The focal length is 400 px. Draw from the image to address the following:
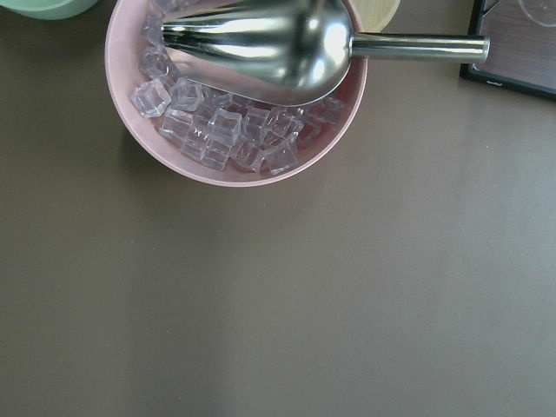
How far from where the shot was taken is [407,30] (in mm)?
408

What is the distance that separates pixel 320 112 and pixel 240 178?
89 millimetres

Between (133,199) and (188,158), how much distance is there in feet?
0.33

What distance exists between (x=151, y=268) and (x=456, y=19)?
0.40 metres

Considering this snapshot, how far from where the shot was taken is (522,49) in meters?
0.40

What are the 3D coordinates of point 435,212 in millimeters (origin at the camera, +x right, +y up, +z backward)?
(157, -5, -403)

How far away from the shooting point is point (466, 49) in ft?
0.89

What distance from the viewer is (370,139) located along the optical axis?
0.40 meters

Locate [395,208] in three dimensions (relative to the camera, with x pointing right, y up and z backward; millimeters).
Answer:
(116, -2, -401)

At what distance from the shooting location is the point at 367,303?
397 mm

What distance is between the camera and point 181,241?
0.39 m

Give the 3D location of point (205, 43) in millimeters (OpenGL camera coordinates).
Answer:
(-50, 112, -274)

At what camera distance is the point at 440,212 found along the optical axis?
40.3 cm

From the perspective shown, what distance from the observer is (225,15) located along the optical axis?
26.9cm

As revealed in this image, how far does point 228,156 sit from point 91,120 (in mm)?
158

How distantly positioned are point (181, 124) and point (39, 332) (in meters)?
0.24

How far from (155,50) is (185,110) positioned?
0.174 ft

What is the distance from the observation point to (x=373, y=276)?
1.306 ft
